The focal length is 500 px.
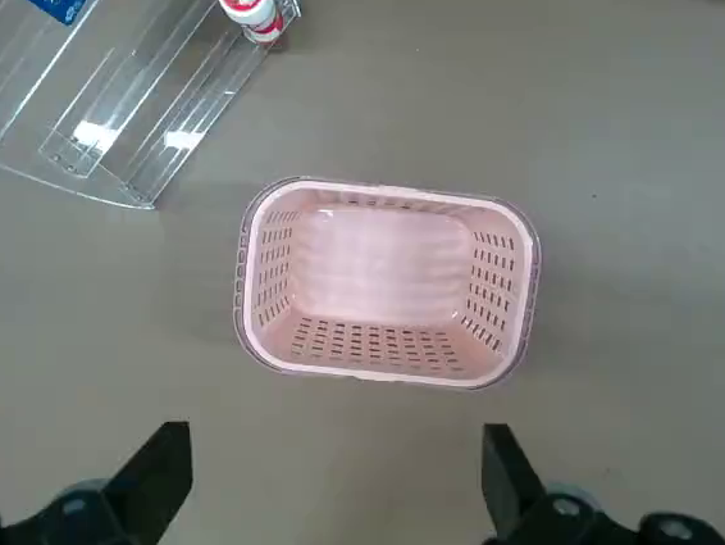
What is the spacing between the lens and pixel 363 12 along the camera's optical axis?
0.625 meters

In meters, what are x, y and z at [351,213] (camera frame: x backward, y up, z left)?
(-0.652, 0.077, 0.014)

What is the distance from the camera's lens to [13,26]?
2.011ft

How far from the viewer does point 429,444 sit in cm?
70.5

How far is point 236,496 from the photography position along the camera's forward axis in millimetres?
711

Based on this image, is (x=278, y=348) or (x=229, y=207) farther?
(x=229, y=207)

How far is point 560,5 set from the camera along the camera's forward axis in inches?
24.75

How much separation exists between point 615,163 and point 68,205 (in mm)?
727

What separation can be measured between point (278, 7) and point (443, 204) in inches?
12.08

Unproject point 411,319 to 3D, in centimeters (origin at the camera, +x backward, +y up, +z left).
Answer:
(-67.3, -6.4, -6.7)

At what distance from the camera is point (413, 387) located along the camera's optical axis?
694mm

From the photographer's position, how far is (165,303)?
26.46 inches

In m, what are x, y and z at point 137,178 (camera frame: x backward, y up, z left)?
(-0.645, 0.122, 0.292)

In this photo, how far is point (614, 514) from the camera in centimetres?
72.4

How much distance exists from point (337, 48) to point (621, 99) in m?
0.378

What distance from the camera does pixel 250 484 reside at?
27.90 inches

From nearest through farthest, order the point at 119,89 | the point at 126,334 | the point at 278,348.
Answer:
the point at 278,348
the point at 119,89
the point at 126,334

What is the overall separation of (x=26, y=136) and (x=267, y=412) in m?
0.478

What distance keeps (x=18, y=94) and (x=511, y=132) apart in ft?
2.078

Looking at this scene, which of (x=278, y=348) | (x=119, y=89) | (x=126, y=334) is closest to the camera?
(x=278, y=348)

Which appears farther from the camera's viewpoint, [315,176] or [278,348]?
[315,176]

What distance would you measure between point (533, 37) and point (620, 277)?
34.0 centimetres

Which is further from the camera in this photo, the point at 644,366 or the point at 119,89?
the point at 644,366
